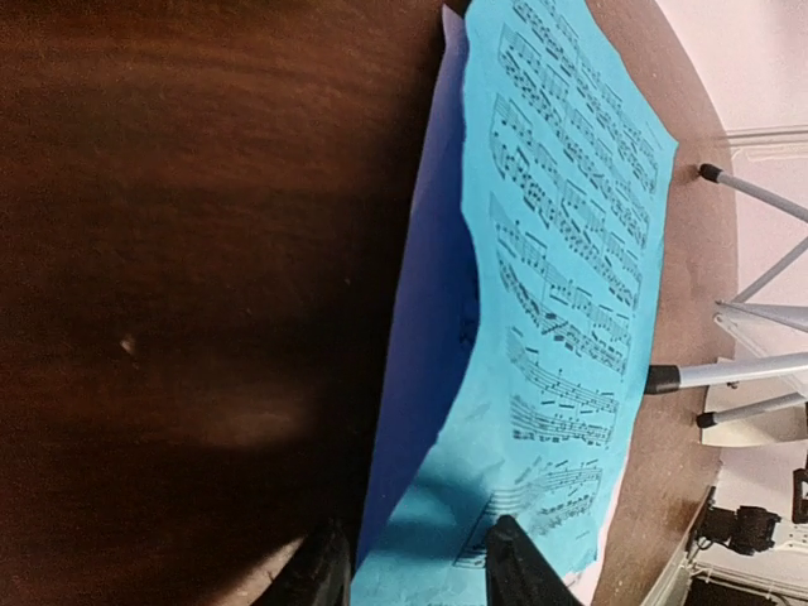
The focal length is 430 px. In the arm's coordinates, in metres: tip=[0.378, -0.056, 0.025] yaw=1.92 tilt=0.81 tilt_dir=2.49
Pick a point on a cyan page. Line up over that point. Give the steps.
Cyan page: at (568, 254)
Where the gripper would land: (383, 514)
Gap right in the image ≈ 0.100 m
Gap up in the image ≈ 0.078 m
Image right, in the arm's axes = (cos(yaw), sin(yaw)) = (cos(1.92), sin(1.92)) = (-0.342, 0.940)
Image up, in the arm's axes = (-sin(yaw), cos(yaw)) = (-0.940, -0.342)
Move = gap right × image right + gap up × image up = 0.100 × (-0.342, 0.940) + 0.078 × (-0.940, -0.342) = (-0.108, 0.067) m
Target = tip + move = (0.378, -0.056) + (-0.108, 0.067) = (0.270, 0.011) m
Distance to move = √((-0.108)² + 0.067²) = 0.127 m
Lined up before the move (within 0.02 m)? 0.127 ≥ 0.02, so no
